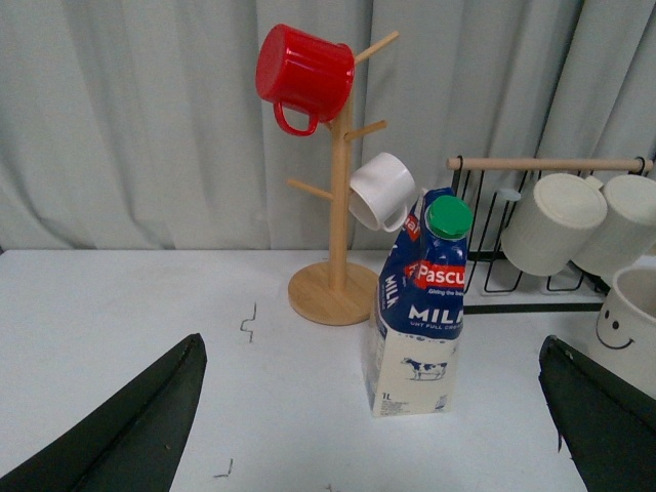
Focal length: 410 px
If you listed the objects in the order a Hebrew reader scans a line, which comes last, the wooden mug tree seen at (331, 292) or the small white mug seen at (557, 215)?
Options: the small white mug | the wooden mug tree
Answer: the wooden mug tree
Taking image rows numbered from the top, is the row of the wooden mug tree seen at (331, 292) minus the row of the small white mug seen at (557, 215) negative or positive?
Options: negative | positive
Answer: positive
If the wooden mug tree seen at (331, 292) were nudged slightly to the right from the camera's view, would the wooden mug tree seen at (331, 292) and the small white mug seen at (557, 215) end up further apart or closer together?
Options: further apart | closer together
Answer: closer together
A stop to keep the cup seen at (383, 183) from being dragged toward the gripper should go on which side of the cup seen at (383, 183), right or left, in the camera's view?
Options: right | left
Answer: left
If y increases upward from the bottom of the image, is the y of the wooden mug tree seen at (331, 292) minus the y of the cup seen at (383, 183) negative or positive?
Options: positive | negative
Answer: negative
